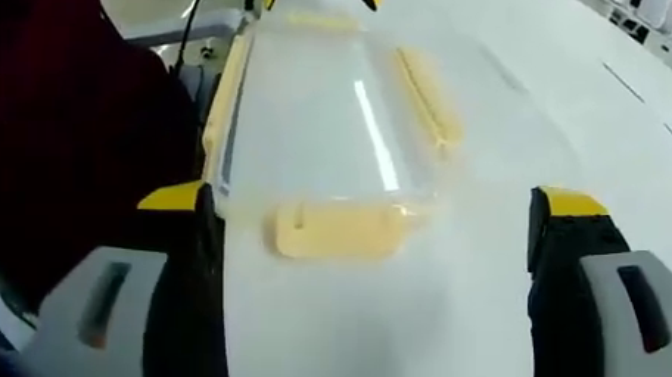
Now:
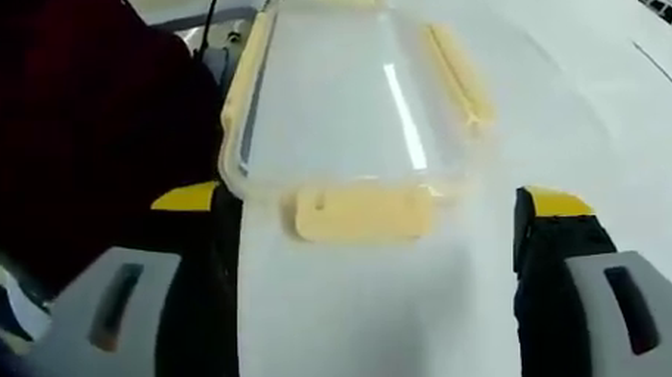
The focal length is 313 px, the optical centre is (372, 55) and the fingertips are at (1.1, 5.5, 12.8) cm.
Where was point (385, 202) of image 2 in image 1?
[360, 221]
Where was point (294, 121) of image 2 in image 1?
[271, 142]
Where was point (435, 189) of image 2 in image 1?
[407, 209]
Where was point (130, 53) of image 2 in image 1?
[110, 65]
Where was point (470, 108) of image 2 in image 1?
[438, 132]
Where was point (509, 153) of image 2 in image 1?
[476, 175]
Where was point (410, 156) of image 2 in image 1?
[381, 177]
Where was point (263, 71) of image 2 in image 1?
[241, 92]
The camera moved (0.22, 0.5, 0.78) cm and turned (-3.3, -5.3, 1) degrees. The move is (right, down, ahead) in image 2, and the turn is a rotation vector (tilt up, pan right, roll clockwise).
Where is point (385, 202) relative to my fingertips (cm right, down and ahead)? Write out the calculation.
Match in image 1: (360, 221)
Lens distortion: too large to triangulate
Depth ≈ 13.9 cm
Right of the camera ≈ 0.6 cm
Down from the camera ≈ 7.1 cm
Offset = (right, down, depth) − fingertips = (0.6, 7.1, 13.9) − (1.1, 5.5, 12.8) = (-0.5, 1.6, 1.1) cm
Between the fingers? maybe
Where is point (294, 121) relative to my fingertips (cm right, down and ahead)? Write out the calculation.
Match in image 1: (271, 142)
Lens distortion: too large to triangulate
Depth ≈ 17.3 cm
Right of the camera ≈ -4.5 cm
Down from the camera ≈ 3.8 cm
Offset = (right, down, depth) − fingertips = (-4.5, 3.8, 17.3) − (1.1, 5.5, 12.8) = (-5.6, -1.7, 4.5) cm
Between the fingers? no
